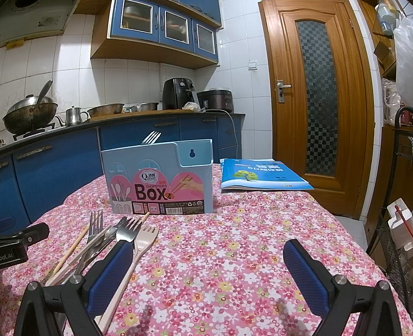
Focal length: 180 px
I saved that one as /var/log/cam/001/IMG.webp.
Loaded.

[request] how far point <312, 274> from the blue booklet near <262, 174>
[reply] approximately 15.2 in
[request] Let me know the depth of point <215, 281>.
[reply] approximately 5.6 in
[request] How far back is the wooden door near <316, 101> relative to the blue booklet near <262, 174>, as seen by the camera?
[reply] approximately 27.2 in
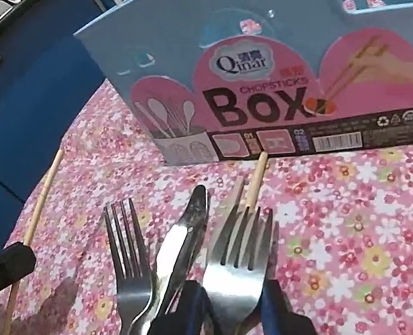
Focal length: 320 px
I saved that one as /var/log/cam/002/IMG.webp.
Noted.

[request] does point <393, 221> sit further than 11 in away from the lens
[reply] no
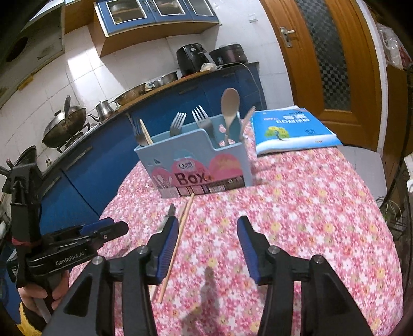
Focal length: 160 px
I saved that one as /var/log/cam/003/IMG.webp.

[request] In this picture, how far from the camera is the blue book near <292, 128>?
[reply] approximately 13.3 in
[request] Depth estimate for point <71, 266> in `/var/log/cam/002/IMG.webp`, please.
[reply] approximately 7.9 in
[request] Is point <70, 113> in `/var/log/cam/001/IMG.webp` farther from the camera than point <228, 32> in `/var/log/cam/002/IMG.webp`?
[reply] yes
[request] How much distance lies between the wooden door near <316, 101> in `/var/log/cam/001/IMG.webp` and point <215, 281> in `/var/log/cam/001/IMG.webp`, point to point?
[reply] approximately 56.0 in
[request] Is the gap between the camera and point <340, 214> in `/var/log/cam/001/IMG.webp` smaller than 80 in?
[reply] yes
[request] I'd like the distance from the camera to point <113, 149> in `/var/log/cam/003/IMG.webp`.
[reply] approximately 23.4 in
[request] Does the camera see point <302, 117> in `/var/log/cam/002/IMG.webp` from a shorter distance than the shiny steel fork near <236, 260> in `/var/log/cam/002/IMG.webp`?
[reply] no
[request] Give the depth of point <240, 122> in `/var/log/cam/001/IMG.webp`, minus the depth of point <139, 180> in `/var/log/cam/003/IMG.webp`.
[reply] 47.5 in
